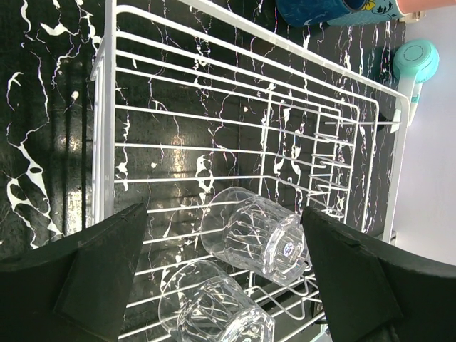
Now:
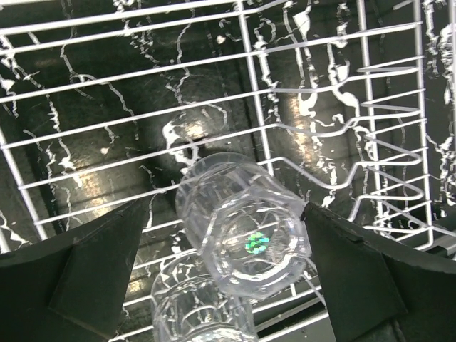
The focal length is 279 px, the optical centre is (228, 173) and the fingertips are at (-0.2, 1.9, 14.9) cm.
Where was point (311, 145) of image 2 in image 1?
[274, 194]
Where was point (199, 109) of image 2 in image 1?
[222, 152]
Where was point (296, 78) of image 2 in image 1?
[276, 147]
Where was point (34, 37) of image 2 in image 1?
[135, 63]
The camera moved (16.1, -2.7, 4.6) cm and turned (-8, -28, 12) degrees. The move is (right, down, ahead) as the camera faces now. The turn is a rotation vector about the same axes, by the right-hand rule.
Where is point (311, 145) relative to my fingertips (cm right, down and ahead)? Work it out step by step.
Same point in image 1: (274, 194)
Lens distortion: small
Corrected for the turn = (274, 194) rotated by (8, 28, -12) degrees = (440, 125)
Shift in x = 440 − 311 = 129 px
Pixels from centre = 440 − 228 = 212 px
Depth = (focal length × move right − pixels from centre × move ahead) / shift = (279 × 16.1 − 212 × 4.6) / 129 = (4491.9 − 975.2) / 129 = 3516.7 / 129 = 27.3 cm
Right of the camera = (x − centre x) × depth / focal length = (311 − 228) × 27.3 / 279 = 8.1 cm
Down from the camera = (y − centre y) × depth / focal length = (145 − 173) × 27.3 / 279 = -2.7 cm
Offset = (right, down, depth) − fingertips = (8.1, -2.7, 27.3) − (-0.2, 1.9, 14.9) = (8.3, -4.6, 12.4) cm
Would the fingertips close on that exact spot? no
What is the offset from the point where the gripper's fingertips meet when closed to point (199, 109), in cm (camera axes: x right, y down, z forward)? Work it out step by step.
Same point in image 1: (222, 152)
Lens distortion: small
Corrected for the turn = (222, 152) rotated by (8, 28, -12) degrees = (360, 93)
Shift in x = 360 − 199 = 161 px
Pixels from centre = 360 − 228 = 132 px
Depth = (focal length × move right − pixels from centre × move ahead) / shift = (279 × 16.1 − 132 × 4.6) / 161 = (4491.9 − 607.2) / 161 = 3884.7 / 161 = 24.1 cm
Right of the camera = (x − centre x) × depth / focal length = (199 − 228) × 24.1 / 279 = -2.5 cm
Down from the camera = (y − centre y) × depth / focal length = (109 − 173) × 24.1 / 279 = -5.5 cm
Offset = (right, down, depth) − fingertips = (-2.5, -5.5, 24.1) − (-0.2, 1.9, 14.9) = (-2.3, -7.4, 9.2) cm
Would the fingertips close on that exact spot? no
